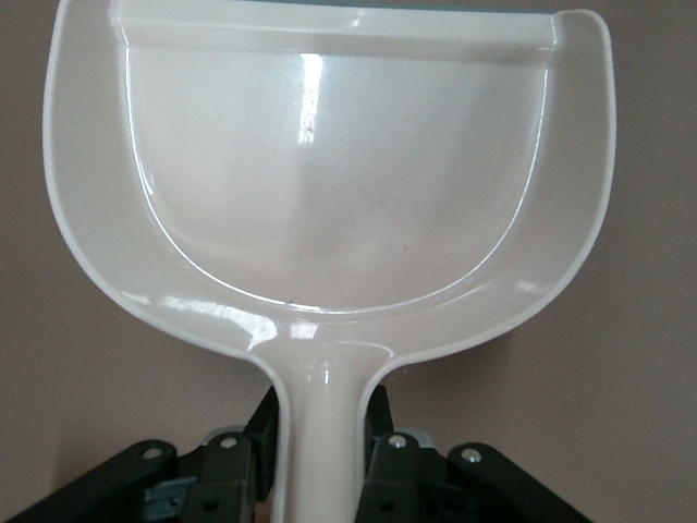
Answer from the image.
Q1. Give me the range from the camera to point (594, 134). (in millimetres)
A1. Approximately 185 millimetres.

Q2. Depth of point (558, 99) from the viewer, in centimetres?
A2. It's 20.3 centimetres away.

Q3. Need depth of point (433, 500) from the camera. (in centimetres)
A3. Roughly 10.7 centimetres from the viewpoint.

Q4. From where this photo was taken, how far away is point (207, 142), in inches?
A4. I'd estimate 8.0 inches.

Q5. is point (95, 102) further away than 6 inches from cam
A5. Yes

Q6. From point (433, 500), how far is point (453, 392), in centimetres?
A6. Looks like 18.5 centimetres.

